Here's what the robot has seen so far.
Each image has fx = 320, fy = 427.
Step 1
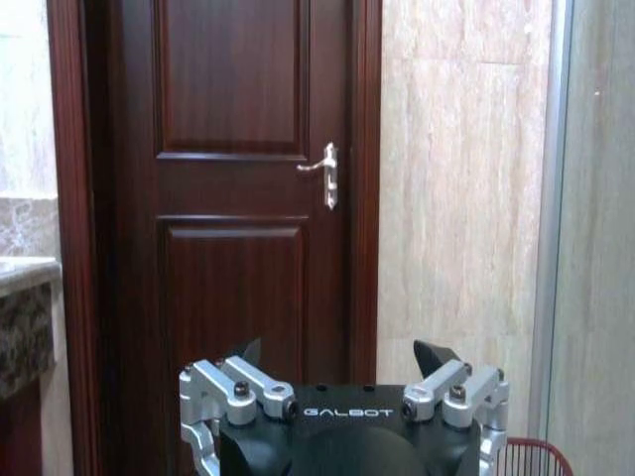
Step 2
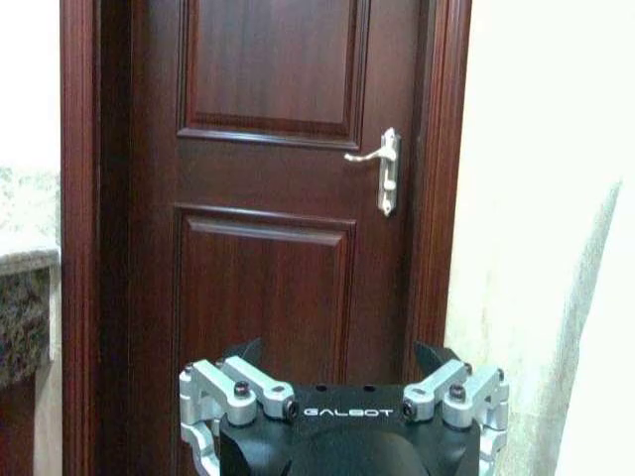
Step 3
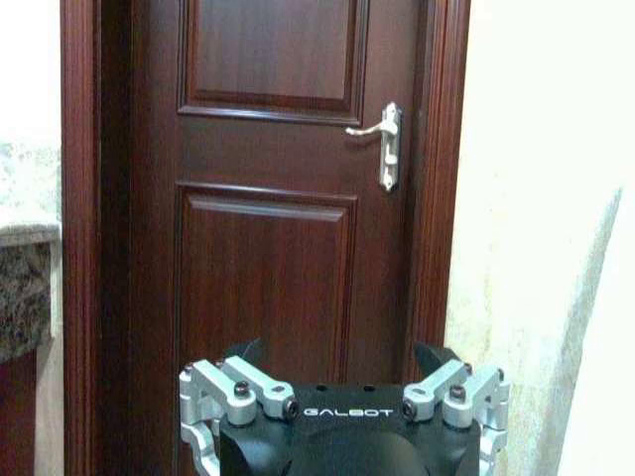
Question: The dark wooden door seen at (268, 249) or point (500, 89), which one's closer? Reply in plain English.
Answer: The nearer one is point (500, 89).

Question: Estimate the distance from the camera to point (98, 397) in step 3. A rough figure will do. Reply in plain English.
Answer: Maybe 71 cm.

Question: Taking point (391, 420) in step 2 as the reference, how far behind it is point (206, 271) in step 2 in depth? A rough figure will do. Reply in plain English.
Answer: Point (206, 271) in step 2 is 64 cm farther back.

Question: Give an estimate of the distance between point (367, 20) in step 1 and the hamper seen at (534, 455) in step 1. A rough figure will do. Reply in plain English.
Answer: Straight line: 96 cm.

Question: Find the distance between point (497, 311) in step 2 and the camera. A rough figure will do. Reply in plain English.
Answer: Point (497, 311) in step 2 sits about 63 cm away.

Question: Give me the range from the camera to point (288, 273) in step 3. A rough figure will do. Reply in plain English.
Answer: Estimated at 76 cm.

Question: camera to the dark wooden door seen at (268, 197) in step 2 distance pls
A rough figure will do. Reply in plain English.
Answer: I'd estimate 75 cm.

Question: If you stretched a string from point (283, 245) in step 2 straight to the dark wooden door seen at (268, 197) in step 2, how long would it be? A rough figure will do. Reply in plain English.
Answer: ~9 cm

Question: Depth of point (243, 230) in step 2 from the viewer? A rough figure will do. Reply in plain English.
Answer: Its depth is about 76 cm.

